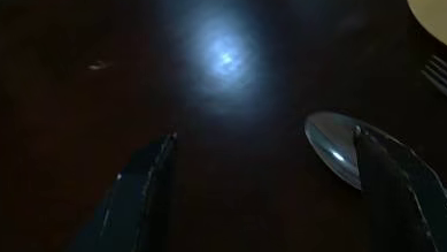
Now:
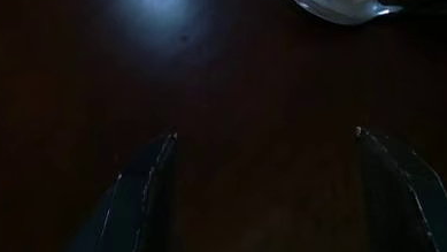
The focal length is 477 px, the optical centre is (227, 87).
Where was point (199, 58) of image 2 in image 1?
[221, 189]
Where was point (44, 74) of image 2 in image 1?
[73, 181]
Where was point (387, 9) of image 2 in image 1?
hidden
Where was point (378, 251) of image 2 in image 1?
on the gripper
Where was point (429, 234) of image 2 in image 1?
on the gripper
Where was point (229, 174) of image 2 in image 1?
out of view
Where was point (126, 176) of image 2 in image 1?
on the gripper
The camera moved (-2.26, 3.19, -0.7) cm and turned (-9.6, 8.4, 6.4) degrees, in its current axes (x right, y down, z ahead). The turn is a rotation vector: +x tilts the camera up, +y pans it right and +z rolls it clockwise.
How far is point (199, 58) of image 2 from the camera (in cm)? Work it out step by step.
Same point in image 1: (221, 189)
Lens distortion: small
Without the rotation = (221, 189) rotated by (9.6, -8.4, -6.4) degrees = (158, 112)
Shift in y = 112 - 58 = 54 px
Pixels from centre = 112 - 87 = 25 px
Depth = (focal length · move down - pixels from centre · move ahead) / shift = (477 · 3.19 - 25 · (-0.7)) / 54 = (1521.63 - (-17.5)) / 54 = 1539.13 / 54 = 28.5 cm
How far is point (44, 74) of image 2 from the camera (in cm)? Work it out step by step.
Same point in image 1: (73, 181)
Lens distortion: small
Without the rotation = (73, 181) rotated by (9.6, -8.4, -6.4) degrees = (4, 124)
Shift in y = 124 - 74 = 50 px
Pixels from centre = 124 - 87 = 37 px
Depth = (focal length · move down - pixels from centre · move ahead) / shift = (477 · 3.19 - 37 · (-0.7)) / 50 = (1521.63 - (-25.9)) / 50 = 1547.53 / 50 = 31.0 cm
